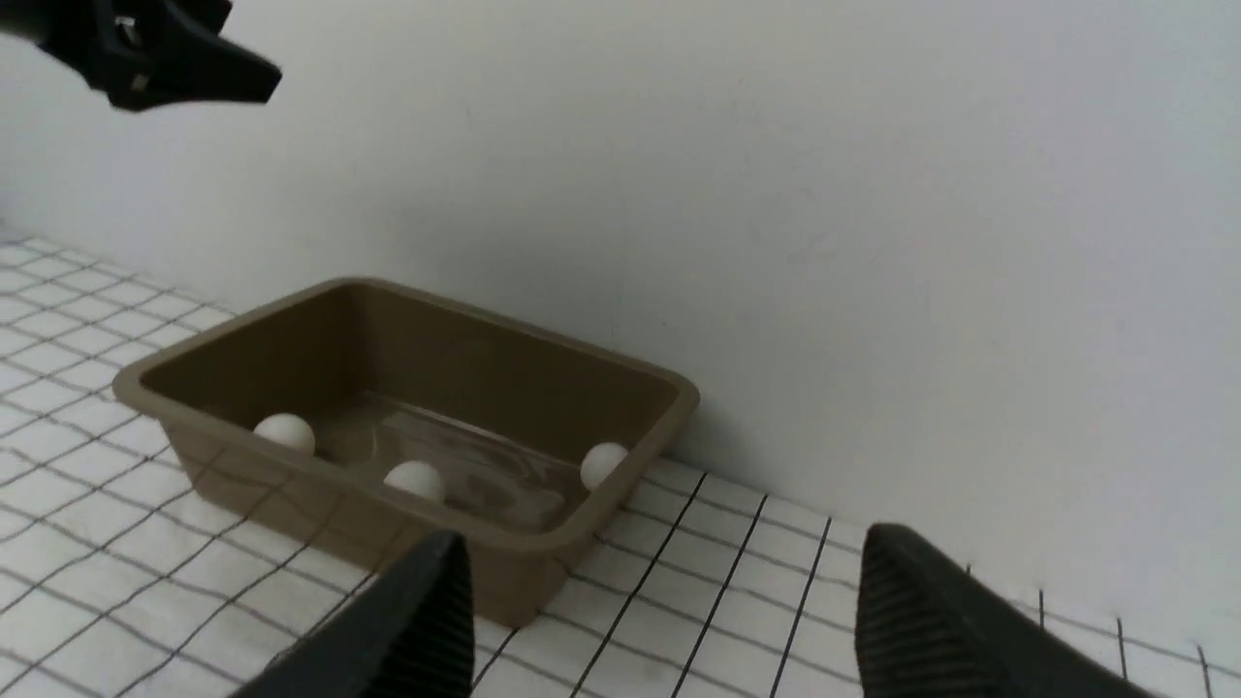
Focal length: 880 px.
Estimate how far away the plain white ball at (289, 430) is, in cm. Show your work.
Real span ≈ 3.5 cm
Endpoints: (263, 420), (315, 440)
Span in pixels = sqrt((315 - 263)^2 + (440 - 420)^2) = 56 px
Depth = focal length * real span / span in pixels = 880 * 3.5 / 56 = 55.0 cm
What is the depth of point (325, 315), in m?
0.662
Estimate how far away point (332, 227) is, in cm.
73.2
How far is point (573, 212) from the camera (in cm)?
63.7
